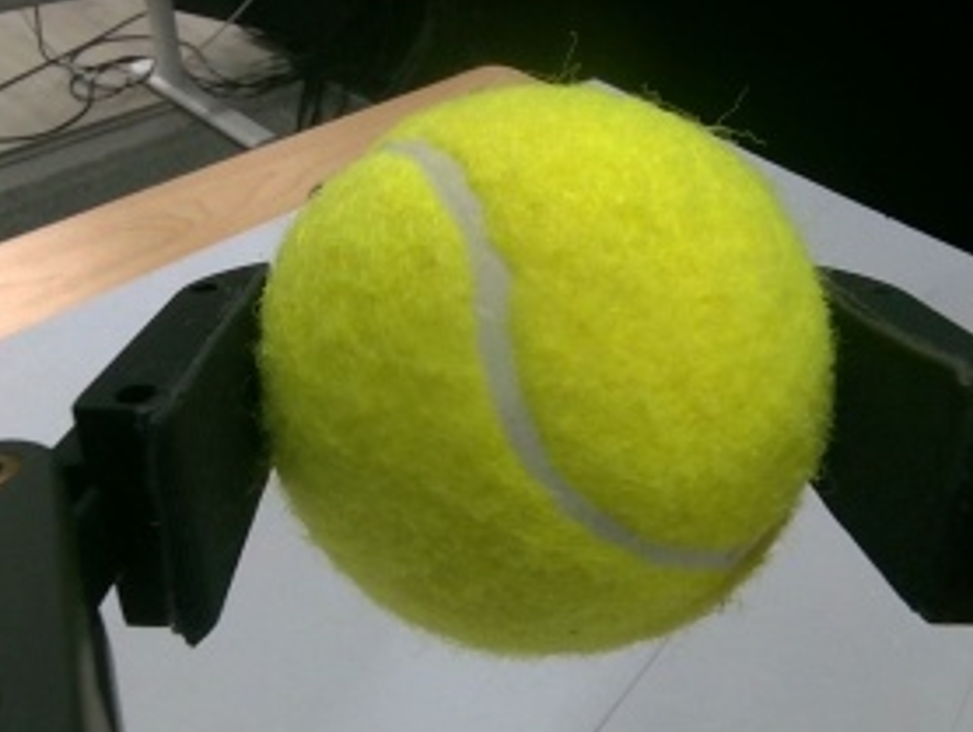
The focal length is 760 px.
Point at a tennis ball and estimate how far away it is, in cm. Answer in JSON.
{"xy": [547, 351], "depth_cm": 5.9}
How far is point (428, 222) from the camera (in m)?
0.062
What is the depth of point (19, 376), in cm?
33.1
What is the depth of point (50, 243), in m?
0.433
